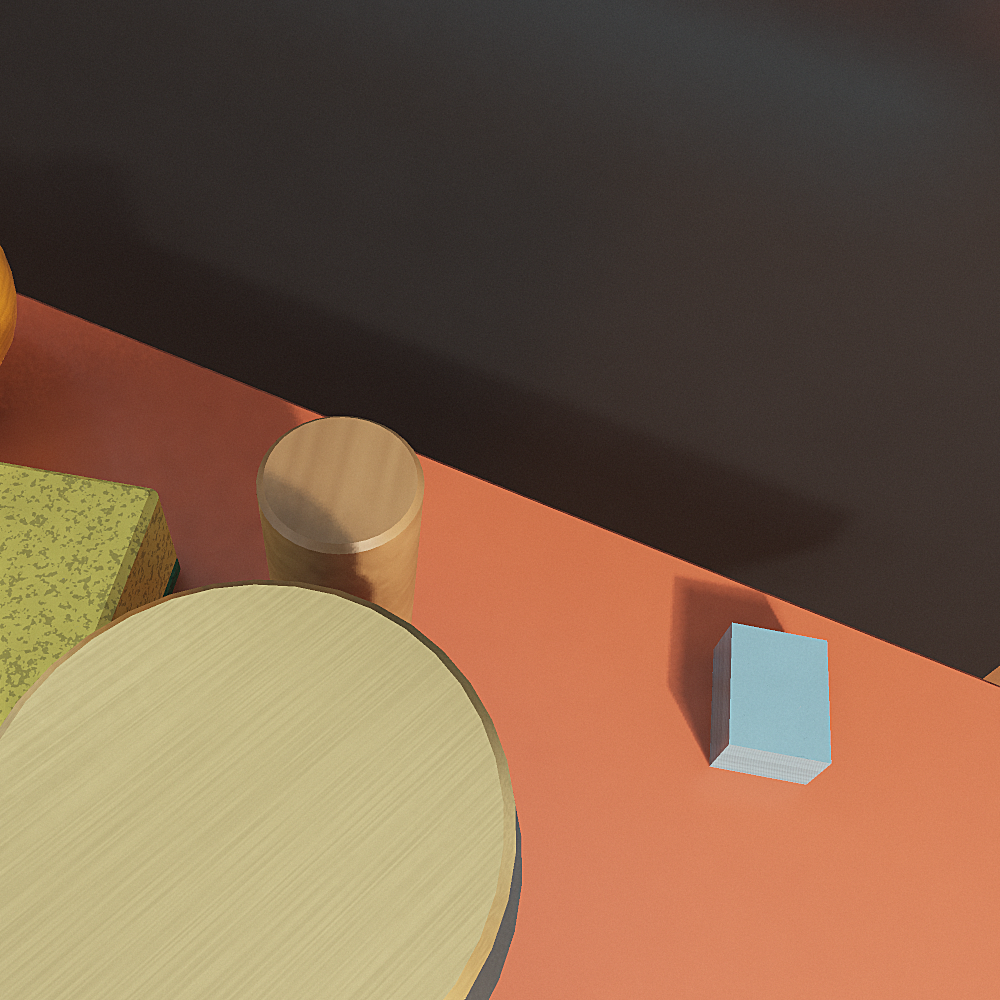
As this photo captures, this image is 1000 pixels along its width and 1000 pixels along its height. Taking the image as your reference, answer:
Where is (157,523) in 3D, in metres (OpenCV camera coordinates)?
(-0.087, 0.006, 0.257)

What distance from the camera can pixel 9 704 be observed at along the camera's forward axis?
0.220 metres

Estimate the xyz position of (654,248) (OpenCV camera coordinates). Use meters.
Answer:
(0.069, -0.112, 0.450)

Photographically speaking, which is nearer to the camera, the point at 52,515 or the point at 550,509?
the point at 52,515

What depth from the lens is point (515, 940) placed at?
0.244 meters

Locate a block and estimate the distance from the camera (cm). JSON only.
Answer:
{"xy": [770, 704], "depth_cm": 26.6}

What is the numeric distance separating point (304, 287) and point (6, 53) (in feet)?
0.604

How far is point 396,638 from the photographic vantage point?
0.510 feet

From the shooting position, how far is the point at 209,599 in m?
0.155

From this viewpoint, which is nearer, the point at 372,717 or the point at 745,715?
the point at 372,717

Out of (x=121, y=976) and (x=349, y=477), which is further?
(x=349, y=477)

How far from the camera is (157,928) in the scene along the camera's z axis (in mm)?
130

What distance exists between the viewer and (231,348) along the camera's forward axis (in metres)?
0.635

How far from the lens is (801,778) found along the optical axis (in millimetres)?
270

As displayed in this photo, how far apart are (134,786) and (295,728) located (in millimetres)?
23

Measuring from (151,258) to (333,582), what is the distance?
45.3 cm

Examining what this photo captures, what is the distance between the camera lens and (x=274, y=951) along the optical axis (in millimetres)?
130

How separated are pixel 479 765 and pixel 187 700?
4.3cm
